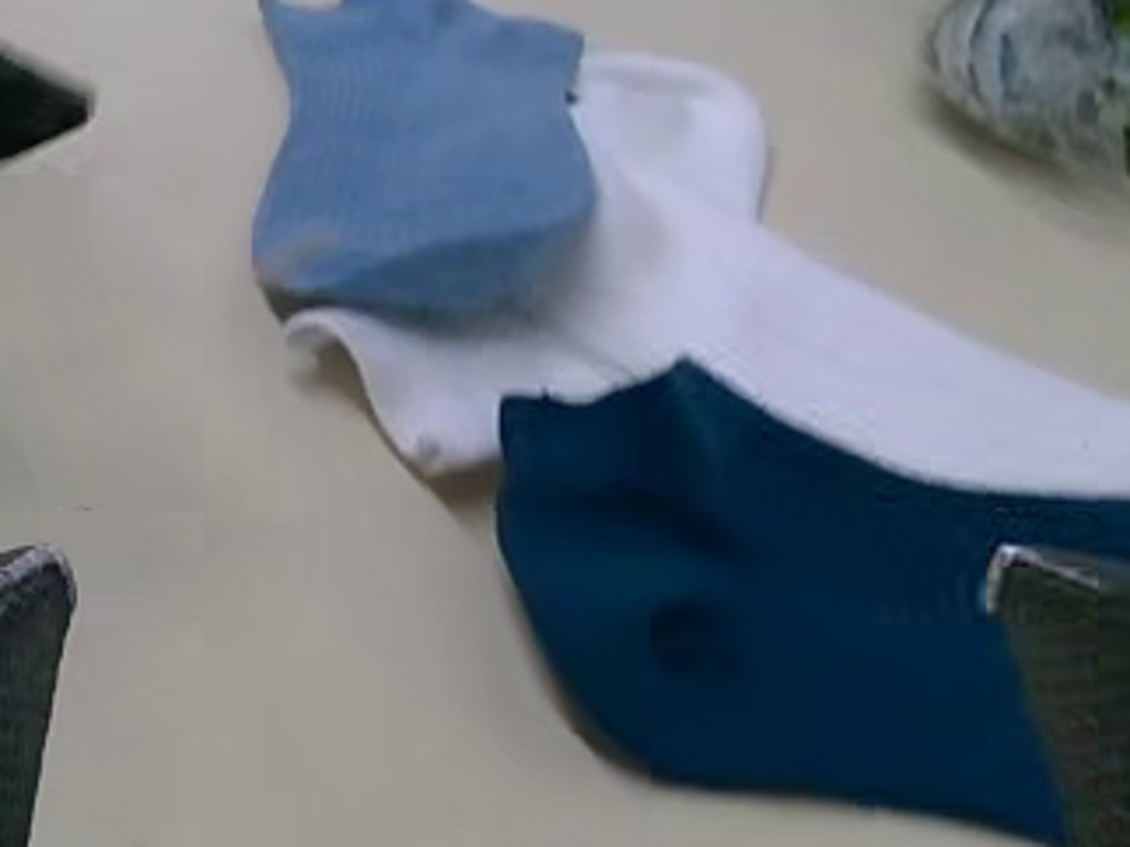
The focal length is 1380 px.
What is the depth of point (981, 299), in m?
0.345
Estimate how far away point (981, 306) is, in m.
0.343
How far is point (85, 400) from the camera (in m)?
0.269
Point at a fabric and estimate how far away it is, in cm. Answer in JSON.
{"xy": [432, 190], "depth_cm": 32.8}
